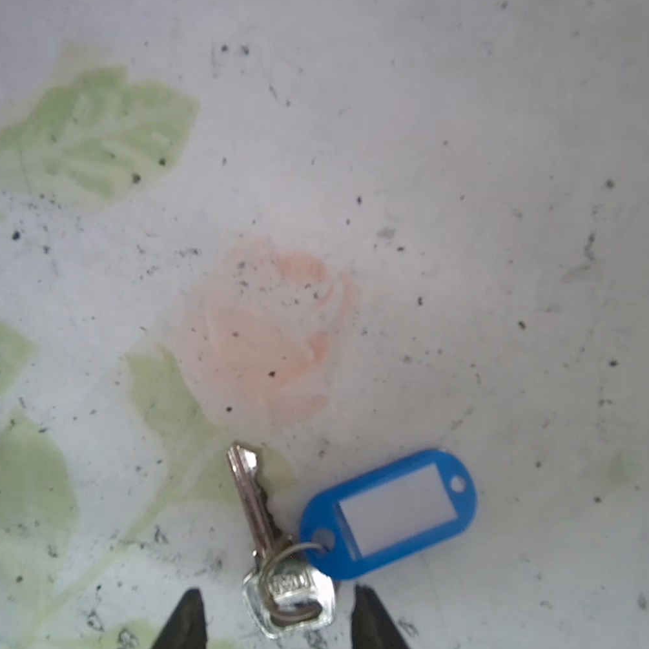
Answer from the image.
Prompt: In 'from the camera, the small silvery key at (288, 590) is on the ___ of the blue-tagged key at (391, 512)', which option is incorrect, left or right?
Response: Right.

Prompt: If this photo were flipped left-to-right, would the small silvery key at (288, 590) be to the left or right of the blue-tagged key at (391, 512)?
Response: Right.

